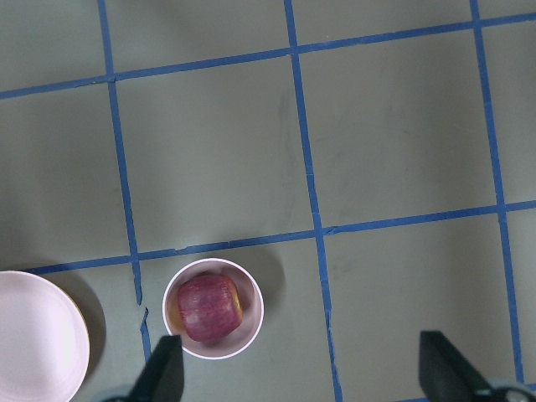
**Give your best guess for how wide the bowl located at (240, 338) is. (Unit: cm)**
12.3

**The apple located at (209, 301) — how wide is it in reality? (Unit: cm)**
7.3

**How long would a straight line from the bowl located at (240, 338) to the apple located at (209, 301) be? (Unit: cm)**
6.5

